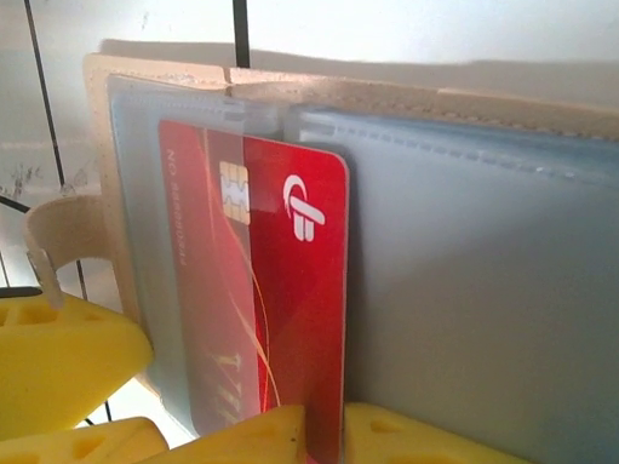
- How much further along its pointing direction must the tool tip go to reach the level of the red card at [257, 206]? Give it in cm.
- 1.1 centimeters
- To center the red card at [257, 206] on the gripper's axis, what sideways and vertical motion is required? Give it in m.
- Left by 0.012 meters; up by 0.042 meters
